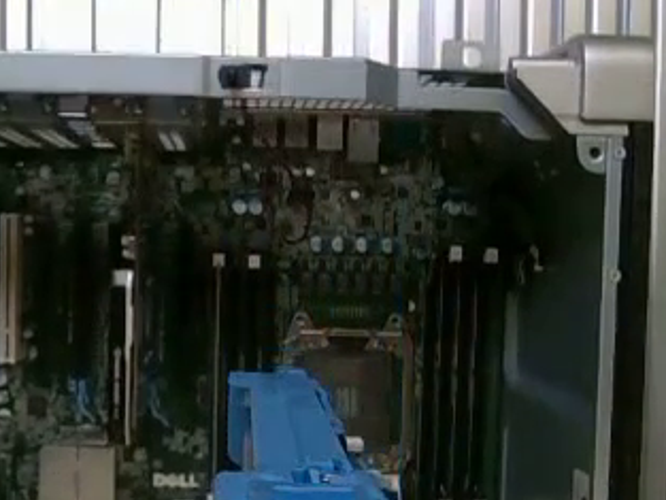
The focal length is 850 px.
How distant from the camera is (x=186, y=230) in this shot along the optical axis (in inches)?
19.26

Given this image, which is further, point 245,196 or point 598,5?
point 598,5

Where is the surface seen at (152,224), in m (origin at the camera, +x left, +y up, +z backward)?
(0.106, 0.015, -0.487)

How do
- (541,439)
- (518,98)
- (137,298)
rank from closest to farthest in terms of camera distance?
(518,98)
(137,298)
(541,439)

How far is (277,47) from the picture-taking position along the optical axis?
1.683 feet

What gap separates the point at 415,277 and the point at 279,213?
0.089 metres

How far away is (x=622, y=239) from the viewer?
38.7cm

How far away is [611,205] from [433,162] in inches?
6.05

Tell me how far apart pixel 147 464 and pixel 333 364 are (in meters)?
0.125

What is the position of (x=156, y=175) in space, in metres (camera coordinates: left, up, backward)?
(0.104, 0.043, -0.488)

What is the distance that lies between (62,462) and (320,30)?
0.985 ft

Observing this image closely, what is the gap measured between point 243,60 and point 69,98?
7.4cm

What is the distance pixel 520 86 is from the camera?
36.6 centimetres

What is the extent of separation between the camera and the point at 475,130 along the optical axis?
44.0cm

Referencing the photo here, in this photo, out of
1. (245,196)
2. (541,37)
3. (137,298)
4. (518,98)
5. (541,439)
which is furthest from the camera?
(541,37)

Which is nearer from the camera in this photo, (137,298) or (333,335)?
(137,298)

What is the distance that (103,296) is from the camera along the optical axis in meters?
0.483

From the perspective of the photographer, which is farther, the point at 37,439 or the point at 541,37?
the point at 541,37

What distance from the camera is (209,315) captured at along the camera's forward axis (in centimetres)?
48.9

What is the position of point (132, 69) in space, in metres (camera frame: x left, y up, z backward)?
(0.081, 0.073, -0.337)

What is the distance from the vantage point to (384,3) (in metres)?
0.523

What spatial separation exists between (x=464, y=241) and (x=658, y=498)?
8.45 inches

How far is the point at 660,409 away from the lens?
0.555 m
